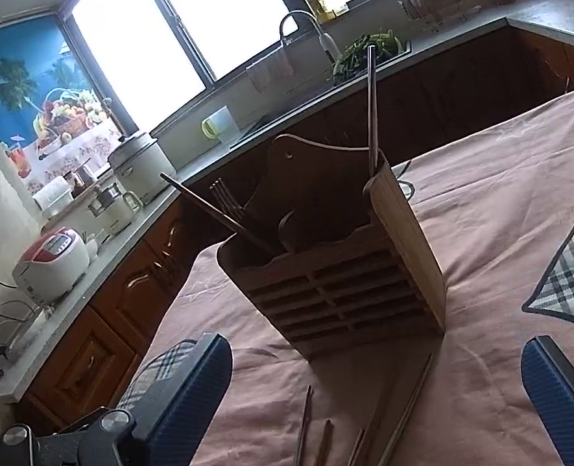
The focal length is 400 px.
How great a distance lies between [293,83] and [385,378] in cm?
176.7

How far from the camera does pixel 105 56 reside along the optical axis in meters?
2.265

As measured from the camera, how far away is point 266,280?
0.322 m

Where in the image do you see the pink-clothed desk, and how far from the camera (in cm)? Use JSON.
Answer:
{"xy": [495, 399], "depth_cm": 21.6}

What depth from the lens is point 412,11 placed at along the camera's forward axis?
1.373m

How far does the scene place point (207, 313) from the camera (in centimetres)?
57.8

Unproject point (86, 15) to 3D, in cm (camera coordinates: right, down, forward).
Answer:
(-142.0, -139.4, 213.3)

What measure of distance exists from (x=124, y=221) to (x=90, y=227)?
0.606 ft

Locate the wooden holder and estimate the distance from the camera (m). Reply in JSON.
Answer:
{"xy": [340, 282], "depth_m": 0.297}

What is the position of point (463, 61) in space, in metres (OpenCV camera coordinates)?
(0.549, -0.562, 1.116)

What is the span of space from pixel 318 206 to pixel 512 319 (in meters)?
0.175

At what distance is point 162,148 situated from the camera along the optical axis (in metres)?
2.316

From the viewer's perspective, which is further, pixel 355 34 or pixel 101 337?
pixel 355 34

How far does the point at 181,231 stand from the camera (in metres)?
1.608

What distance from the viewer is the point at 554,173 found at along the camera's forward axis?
35.1 centimetres

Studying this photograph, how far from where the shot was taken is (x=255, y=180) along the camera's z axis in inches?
62.10

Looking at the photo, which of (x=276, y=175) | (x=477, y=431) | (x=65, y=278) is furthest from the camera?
(x=65, y=278)

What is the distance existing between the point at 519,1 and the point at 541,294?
55.96 inches

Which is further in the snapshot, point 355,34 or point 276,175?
point 355,34
